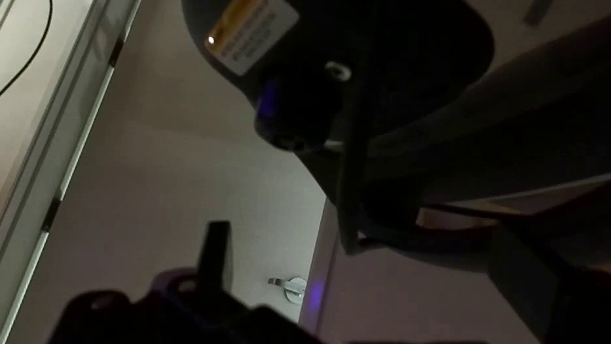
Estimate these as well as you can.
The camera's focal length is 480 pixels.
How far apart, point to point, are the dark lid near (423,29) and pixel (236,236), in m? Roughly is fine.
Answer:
Around 1.51 m
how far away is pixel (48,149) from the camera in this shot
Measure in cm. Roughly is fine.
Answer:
Around 145 cm
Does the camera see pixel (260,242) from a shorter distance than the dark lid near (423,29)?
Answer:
No
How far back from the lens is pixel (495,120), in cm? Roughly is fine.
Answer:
Around 20 cm
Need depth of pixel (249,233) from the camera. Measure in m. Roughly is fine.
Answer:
Around 1.62 m
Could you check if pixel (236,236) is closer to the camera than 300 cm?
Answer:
Yes
